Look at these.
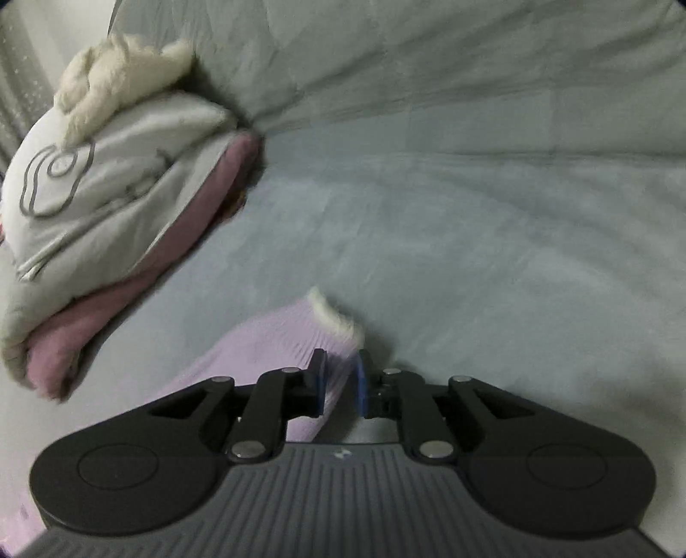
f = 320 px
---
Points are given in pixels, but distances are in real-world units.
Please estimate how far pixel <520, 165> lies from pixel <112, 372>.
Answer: about 18.4 inches
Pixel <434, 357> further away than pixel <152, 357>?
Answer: no
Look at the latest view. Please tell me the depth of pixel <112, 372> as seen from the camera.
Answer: about 11.2 inches
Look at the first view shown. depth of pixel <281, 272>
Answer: about 10.9 inches
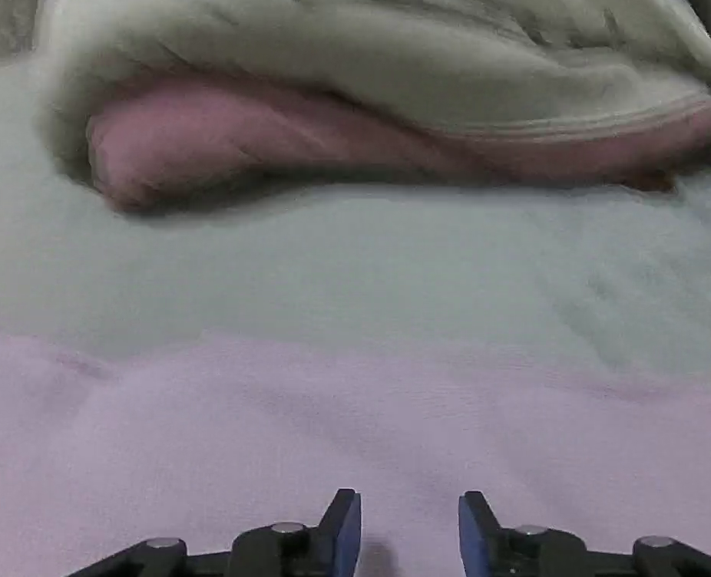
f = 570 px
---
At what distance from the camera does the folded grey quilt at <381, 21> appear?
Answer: about 13.2 inches
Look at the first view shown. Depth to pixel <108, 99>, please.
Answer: about 11.7 inches
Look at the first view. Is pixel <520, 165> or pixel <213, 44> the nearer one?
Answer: pixel <520, 165>
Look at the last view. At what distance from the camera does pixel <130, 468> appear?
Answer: about 7.8 inches
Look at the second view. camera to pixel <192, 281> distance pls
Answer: about 12.5 inches
